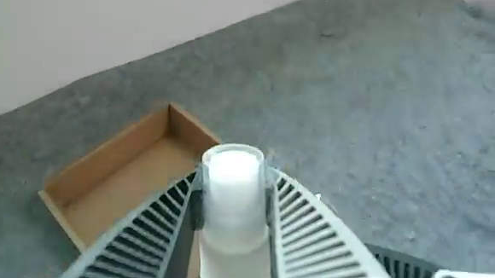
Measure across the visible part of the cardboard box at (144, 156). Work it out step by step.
Physical span ≈ 15.4 cm
Endpoints: (57, 221), (195, 119)
Span in pixels = sqrt((195 - 57)^2 + (221 - 119)^2) = 172 px
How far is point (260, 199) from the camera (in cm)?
12.7
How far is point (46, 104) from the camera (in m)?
0.468
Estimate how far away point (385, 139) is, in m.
0.424
